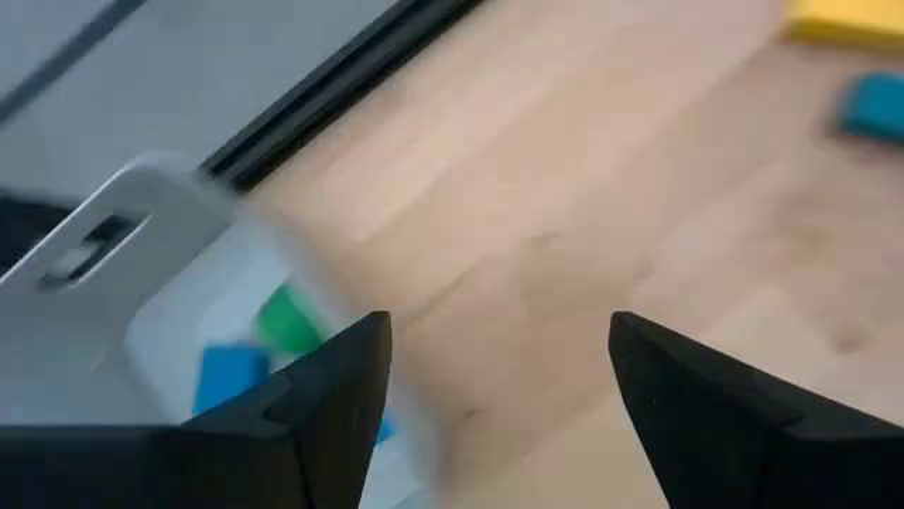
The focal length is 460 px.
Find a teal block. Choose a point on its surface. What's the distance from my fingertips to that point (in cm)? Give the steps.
Where the fingertips would meet: at (498, 339), depth ≈ 11.0 cm
Teal block: at (873, 105), depth ≈ 20.6 cm
Forward = object depth − fingertip depth = 20.6 − 11.0 = 9.6 cm
Right of the fingertips ≈ 18.0 cm
Down from the fingertips ≈ -8.9 cm
Distance = √(forward² + right² + down²) = √(9.6² + 18.0² + (-8.9)²) = 22.3 cm
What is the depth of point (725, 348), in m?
0.222
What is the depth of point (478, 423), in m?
0.238
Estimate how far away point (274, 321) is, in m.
0.221
